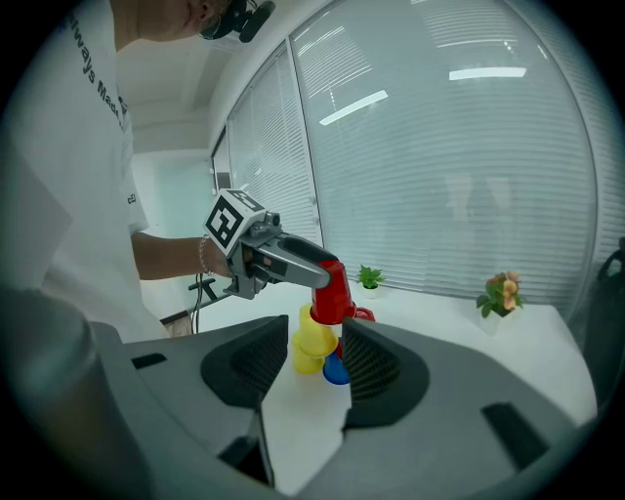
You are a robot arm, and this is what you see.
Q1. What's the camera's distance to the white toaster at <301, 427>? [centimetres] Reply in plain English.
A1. I don't see any white toaster in this image.

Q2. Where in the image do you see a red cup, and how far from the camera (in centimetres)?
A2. <330, 291>, 17.9 centimeters

